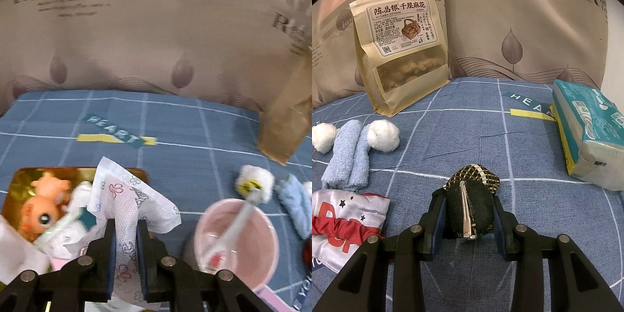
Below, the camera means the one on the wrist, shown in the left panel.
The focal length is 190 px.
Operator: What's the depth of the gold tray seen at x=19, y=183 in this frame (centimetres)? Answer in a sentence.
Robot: The z-distance from the camera to the gold tray seen at x=19, y=183 is 19.4 centimetres.
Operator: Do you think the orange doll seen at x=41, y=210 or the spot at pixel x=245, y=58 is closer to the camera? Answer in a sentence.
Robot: Of the orange doll seen at x=41, y=210 and the spot at pixel x=245, y=58, nearest the camera position is the orange doll seen at x=41, y=210.
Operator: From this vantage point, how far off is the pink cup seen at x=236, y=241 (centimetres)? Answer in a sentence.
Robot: The camera depth at the pink cup seen at x=236, y=241 is 18.2 centimetres.
